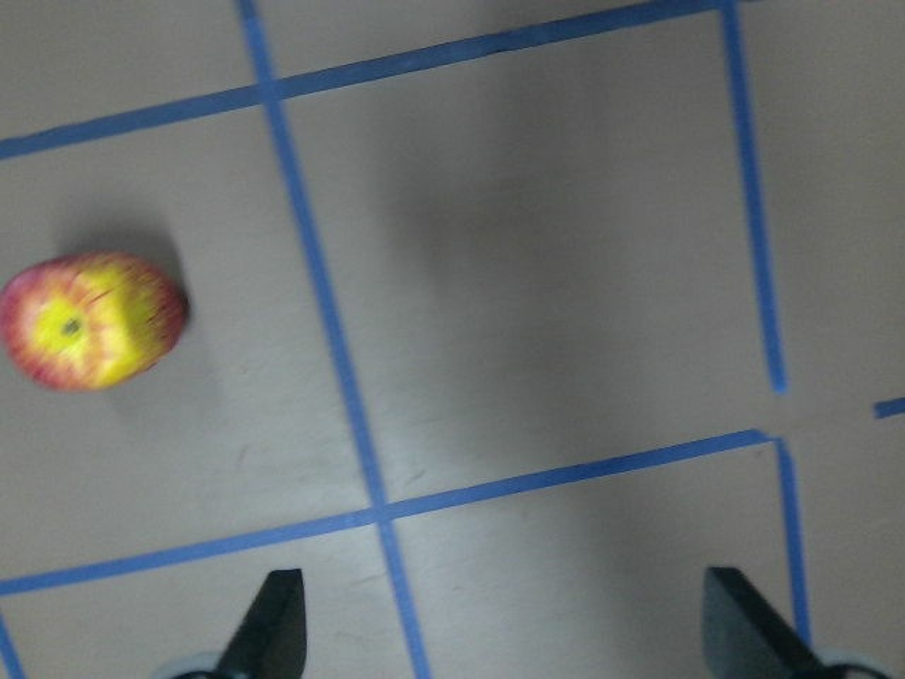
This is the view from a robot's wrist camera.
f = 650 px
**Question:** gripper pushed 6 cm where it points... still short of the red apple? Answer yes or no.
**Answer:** yes

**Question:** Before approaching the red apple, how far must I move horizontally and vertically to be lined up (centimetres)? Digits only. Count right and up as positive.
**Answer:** -18.0, 5.3

